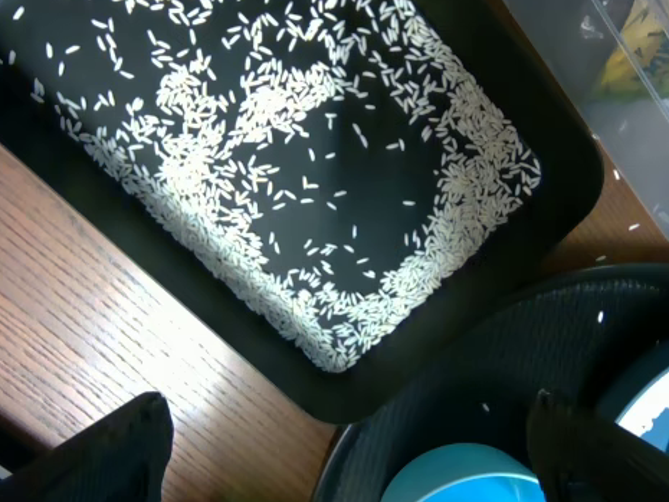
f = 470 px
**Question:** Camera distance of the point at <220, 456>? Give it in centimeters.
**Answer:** 27.4 cm

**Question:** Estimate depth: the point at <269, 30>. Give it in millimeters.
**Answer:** 225 mm

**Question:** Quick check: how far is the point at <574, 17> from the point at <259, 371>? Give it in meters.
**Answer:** 0.211 m

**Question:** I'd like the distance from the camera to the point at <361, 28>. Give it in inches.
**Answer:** 9.0 in

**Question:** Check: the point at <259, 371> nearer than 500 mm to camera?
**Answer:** yes

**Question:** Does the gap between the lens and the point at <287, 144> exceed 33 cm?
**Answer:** no

